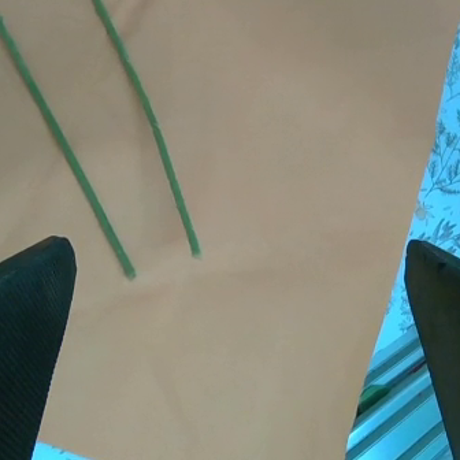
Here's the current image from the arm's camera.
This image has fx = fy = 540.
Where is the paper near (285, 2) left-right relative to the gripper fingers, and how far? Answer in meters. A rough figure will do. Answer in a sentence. Taken left-right from the claw, the paper near (285, 2) is located 0.04 meters to the right.
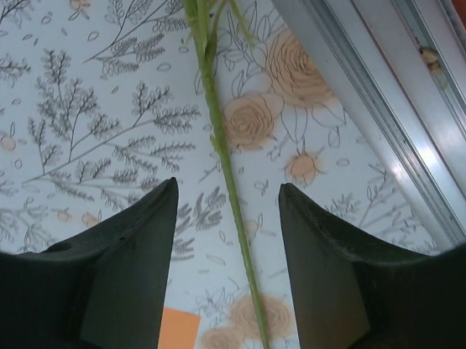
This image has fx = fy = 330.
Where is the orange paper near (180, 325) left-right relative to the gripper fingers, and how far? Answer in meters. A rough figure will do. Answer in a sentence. Taken left-right from the claw, the orange paper near (180, 325) is located 0.04 meters to the left.
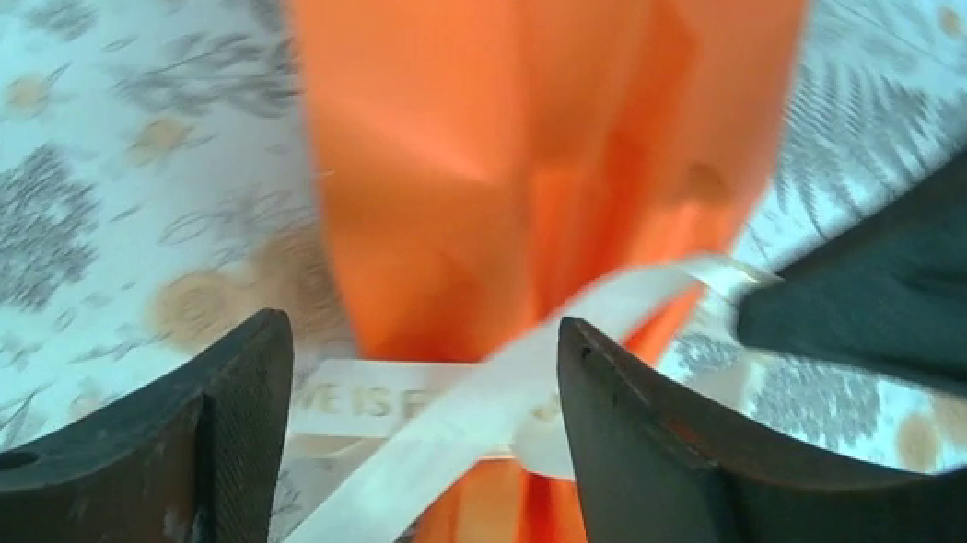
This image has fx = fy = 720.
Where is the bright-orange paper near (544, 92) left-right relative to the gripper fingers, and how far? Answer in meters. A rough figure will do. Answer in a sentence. Taken left-right from the claw, the bright-orange paper near (544, 92) is located 0.05 meters to the right.
